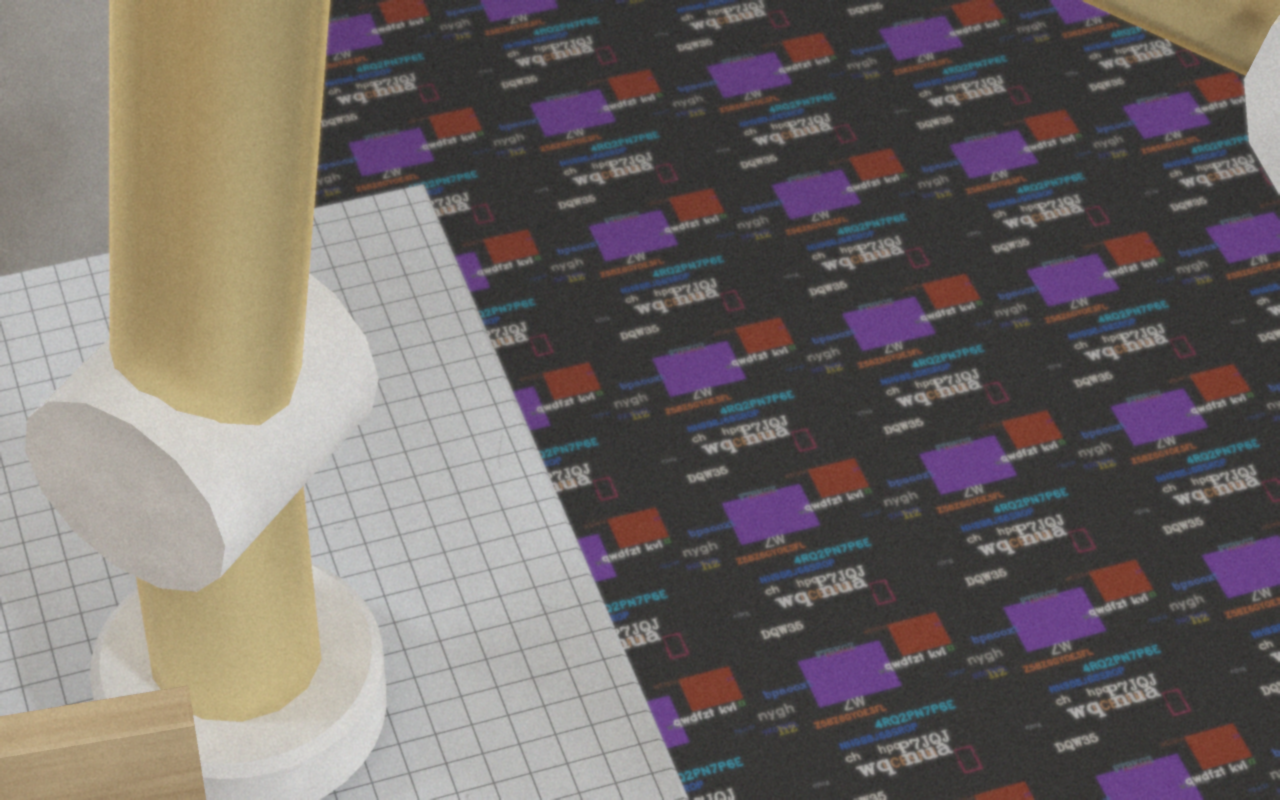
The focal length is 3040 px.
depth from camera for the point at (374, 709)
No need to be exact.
Roughly 1150 mm.

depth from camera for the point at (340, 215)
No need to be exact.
Roughly 1372 mm.

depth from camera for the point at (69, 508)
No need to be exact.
Roughly 1053 mm.

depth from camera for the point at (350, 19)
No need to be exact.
Roughly 2598 mm.

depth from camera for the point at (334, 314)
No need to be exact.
Roughly 1049 mm.

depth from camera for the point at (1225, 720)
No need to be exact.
Roughly 2088 mm.

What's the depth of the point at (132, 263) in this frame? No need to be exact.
Roughly 963 mm.

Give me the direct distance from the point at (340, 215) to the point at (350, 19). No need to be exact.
Roughly 1255 mm.

